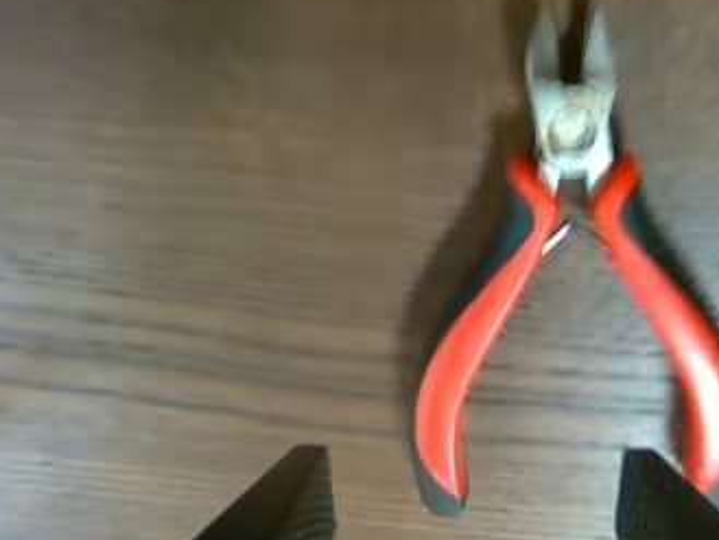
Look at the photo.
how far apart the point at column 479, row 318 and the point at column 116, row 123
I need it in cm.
8.2
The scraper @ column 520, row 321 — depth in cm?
Scraper not found.
